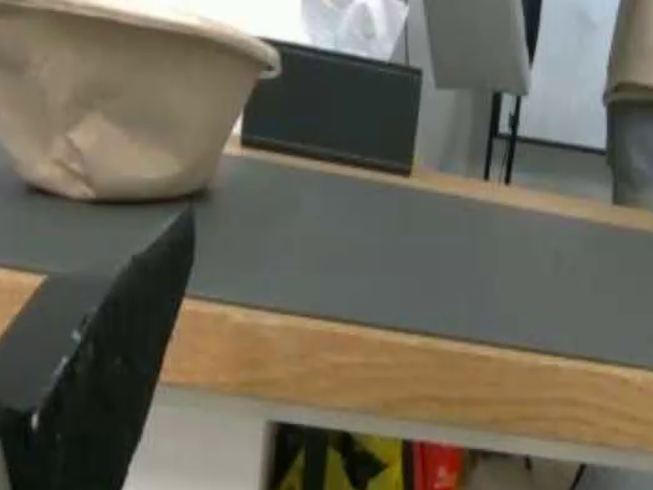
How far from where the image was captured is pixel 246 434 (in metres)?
0.955

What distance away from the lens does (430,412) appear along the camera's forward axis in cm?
21.4

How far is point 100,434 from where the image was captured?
0.096 meters

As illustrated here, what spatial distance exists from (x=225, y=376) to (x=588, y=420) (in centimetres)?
13.1

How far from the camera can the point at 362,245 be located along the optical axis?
0.321m

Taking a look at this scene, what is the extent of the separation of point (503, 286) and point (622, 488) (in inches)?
48.19

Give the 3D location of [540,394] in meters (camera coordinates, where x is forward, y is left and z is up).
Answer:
(0.212, -0.078, -0.041)

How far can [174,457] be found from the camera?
3.145 feet

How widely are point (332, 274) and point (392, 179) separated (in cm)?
37.2

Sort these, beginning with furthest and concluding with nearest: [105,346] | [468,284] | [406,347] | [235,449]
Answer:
1. [235,449]
2. [468,284]
3. [406,347]
4. [105,346]

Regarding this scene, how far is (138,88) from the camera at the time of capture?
28.6 centimetres

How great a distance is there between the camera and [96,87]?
277 millimetres

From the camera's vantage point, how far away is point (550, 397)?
0.212 metres

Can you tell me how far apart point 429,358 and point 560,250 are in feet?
0.740

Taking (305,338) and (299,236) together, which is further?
(299,236)

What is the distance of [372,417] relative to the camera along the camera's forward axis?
0.217 m

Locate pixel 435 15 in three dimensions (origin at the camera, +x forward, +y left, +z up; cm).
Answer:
(212.7, -39.4, 61.2)

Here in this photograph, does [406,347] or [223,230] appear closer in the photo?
[406,347]

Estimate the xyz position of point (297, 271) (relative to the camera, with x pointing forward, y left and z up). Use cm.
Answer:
(26.0, 1.1, -0.8)

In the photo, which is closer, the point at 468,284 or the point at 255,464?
the point at 468,284

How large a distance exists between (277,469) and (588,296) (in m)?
1.027

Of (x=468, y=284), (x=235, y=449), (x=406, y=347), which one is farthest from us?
(x=235, y=449)

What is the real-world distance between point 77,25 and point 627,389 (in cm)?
24.3
